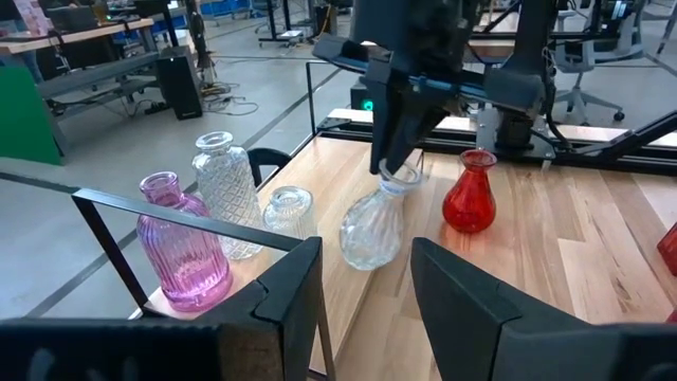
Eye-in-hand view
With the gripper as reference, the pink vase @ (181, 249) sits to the left.
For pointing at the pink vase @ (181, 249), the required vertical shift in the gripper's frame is down.
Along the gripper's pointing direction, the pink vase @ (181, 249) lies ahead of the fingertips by 163 millimetres.
